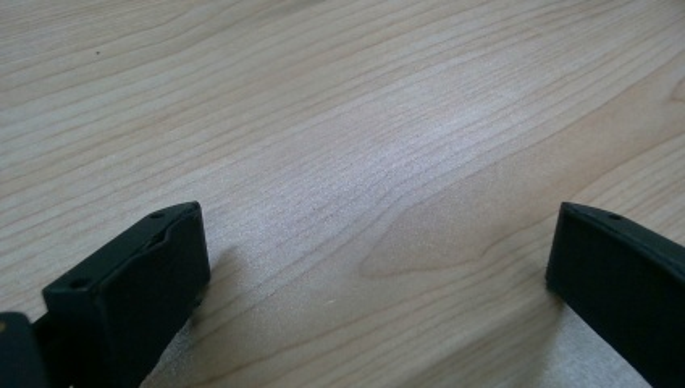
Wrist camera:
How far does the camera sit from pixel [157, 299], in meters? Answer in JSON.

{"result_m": 0.067}

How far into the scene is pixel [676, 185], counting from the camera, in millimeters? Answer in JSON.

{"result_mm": 110}

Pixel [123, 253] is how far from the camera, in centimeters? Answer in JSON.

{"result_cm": 6.3}

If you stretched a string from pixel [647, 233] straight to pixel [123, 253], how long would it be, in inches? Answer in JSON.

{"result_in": 3.9}

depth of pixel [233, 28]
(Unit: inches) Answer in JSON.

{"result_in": 5.6}

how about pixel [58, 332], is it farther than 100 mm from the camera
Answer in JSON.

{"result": false}

